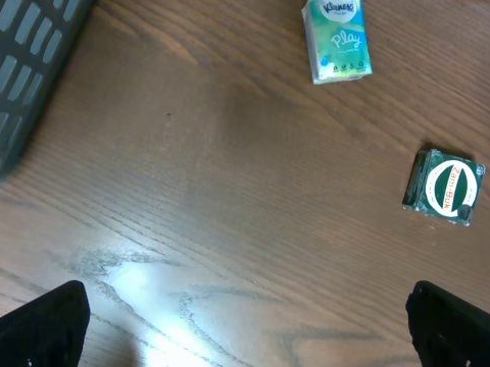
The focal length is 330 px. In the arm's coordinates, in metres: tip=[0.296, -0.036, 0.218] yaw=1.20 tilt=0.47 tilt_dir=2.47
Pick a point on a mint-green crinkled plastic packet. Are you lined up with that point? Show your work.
Mint-green crinkled plastic packet: at (335, 24)
Spot straight below the gripper: (209, 216)
Error right in the picture ≈ 0.110 m
Error up in the picture ≈ 0.177 m
Picture right, in the arm's axes = (cos(yaw), sin(yaw)) = (cos(1.20), sin(1.20)) = (0.362, 0.932)
Picture up, in the arm's axes = (-sin(yaw), cos(yaw)) = (-0.932, 0.362)
Move = error right · picture right + error up · picture up = 0.110 · (0.362, 0.932) + 0.177 · (-0.932, 0.362) = (-0.125, 0.167) m
Goal = tip + move = (0.296, -0.036) + (-0.125, 0.167) = (0.171, 0.131) m
Distance to move = √((-0.125)² + 0.167²) = 0.209 m
Lined up (within 0.02 m)? 0.209 ≥ 0.02, so no
